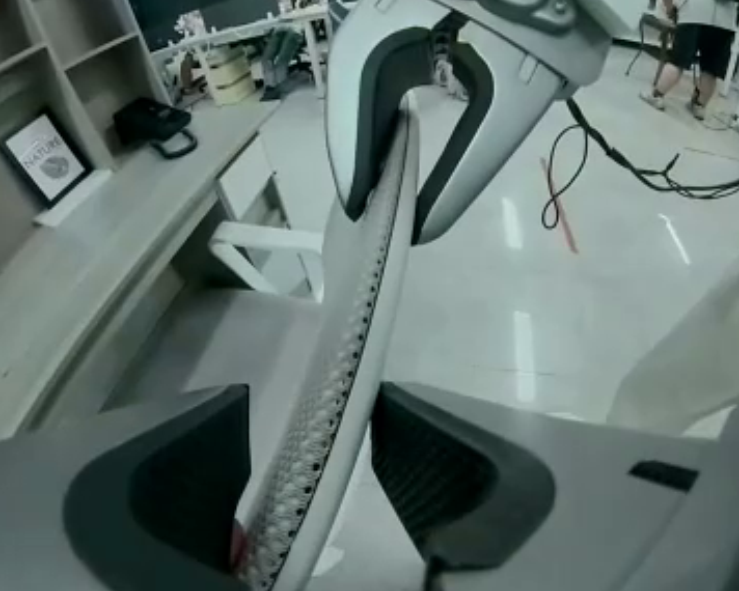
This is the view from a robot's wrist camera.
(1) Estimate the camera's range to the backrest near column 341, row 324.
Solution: 11.5cm.
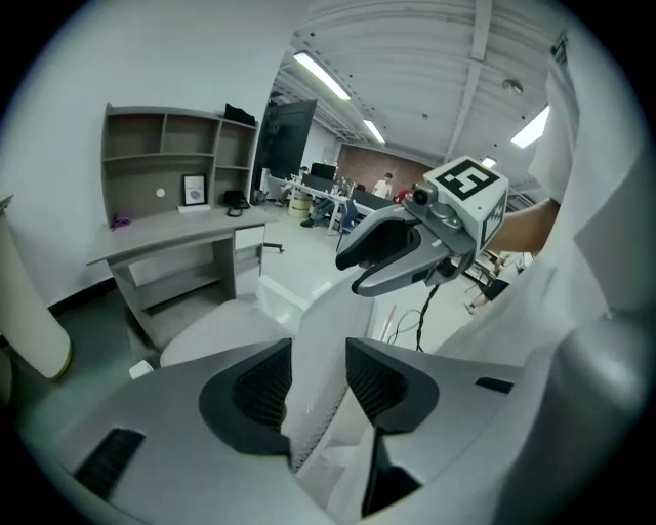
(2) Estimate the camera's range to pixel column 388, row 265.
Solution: 13.4cm.
